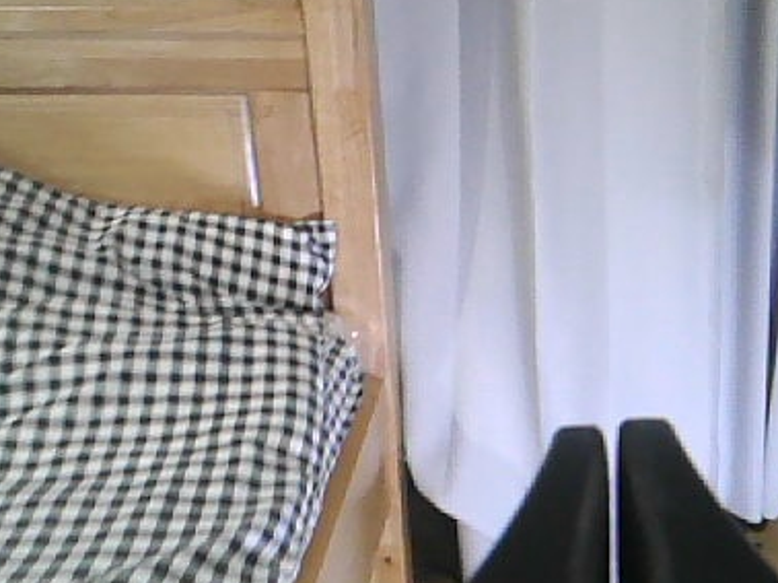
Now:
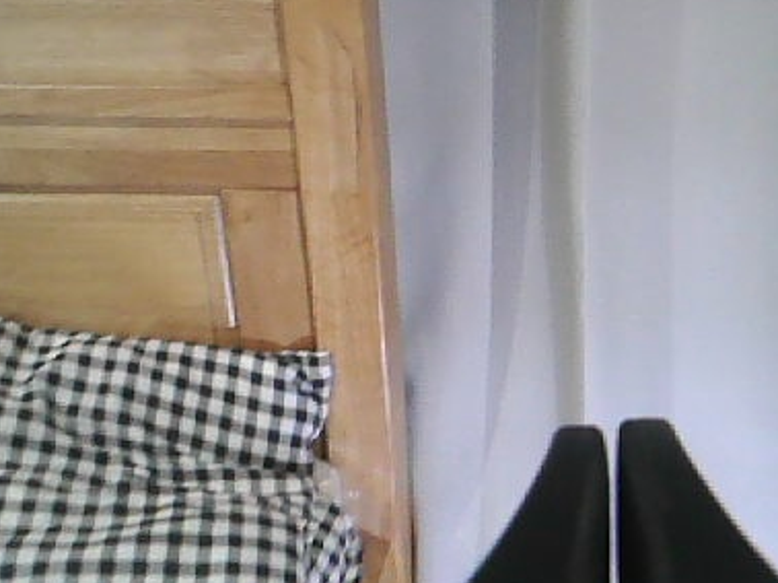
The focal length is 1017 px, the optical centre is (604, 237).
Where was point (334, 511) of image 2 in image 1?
[341, 343]
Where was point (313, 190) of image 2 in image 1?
[321, 90]
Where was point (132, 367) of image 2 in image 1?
[180, 231]
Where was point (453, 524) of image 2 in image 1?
[434, 369]
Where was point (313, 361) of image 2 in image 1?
[321, 228]
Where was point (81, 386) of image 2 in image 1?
[141, 243]
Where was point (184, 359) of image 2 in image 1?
[220, 226]
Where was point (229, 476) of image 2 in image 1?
[259, 312]
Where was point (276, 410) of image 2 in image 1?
[293, 266]
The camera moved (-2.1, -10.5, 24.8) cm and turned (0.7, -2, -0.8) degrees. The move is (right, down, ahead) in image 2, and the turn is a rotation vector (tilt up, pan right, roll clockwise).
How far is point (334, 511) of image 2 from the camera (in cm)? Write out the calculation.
Match in image 1: (341, 343)
Lens distortion: small
Without the rotation = (341, 343) rotated by (-0.7, 2, 0.8) degrees = (377, 351)
Parallax in y = 351 - 511 = -160 px
Pixels from centre = 351 - 237 = 114 px
Depth = (focal length × move down - pixels from centre × move ahead) / parallax = (1017 × (-10.5) - 114 × 24.8) / (-160) = (-10678.5 - 2827.2) / (-160) = -13505.7 / (-160) = 84.4 cm
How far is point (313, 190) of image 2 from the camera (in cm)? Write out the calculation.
Match in image 1: (321, 90)
Lens distortion: small
Without the rotation = (321, 90) rotated by (-0.7, 2, 0.8) degrees = (361, 100)
Parallax in y = 100 - 190 = -90 px
Pixels from centre = 100 - 237 = -137 px
Depth = (focal length × move down - pixels from centre × move ahead) / parallax = (1017 × (-10.5) - (-137) × 24.8) / (-90) = (-10678.5 - (-3397.6)) / (-90) = -7280.9 / (-90) = 80.9 cm
